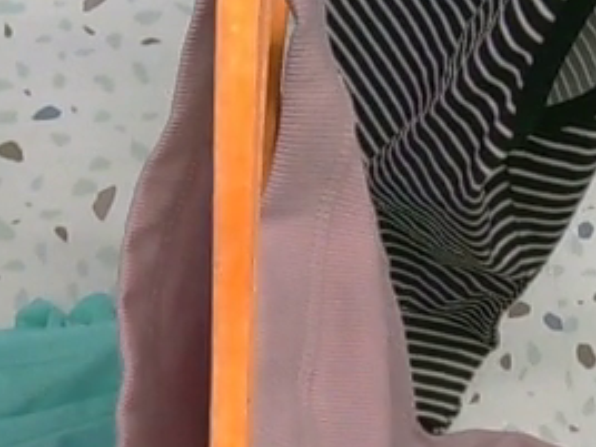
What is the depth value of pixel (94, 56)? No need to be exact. Roughly 25 in.
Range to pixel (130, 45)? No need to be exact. Roughly 26 in.
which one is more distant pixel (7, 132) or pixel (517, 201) Pixel (7, 132) is further away.
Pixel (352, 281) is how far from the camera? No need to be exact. It's 9 in away.
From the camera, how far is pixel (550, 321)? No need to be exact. I'd say 24 in.
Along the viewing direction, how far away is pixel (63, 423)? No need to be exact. I'd say 19 in.
